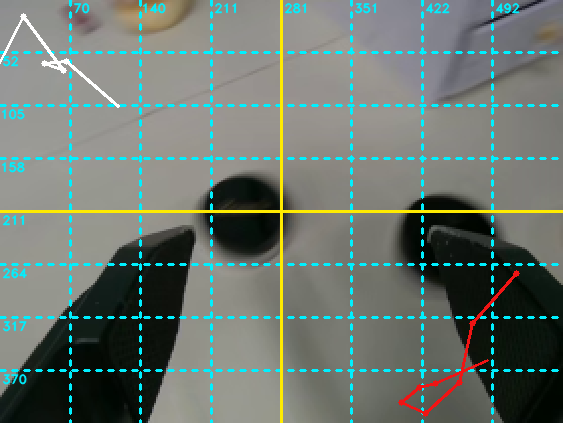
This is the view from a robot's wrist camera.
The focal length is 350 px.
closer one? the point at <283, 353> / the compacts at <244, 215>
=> point at <283, 353>
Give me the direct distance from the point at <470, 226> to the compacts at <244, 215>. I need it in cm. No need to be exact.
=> 12
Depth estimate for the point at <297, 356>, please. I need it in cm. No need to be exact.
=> 17
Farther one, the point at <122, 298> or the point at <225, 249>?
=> point at <225, 249>
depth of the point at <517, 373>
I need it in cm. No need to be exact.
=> 7
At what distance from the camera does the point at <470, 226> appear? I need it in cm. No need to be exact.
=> 18
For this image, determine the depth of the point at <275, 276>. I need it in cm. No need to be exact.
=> 21
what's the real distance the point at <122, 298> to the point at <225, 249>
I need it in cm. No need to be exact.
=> 15
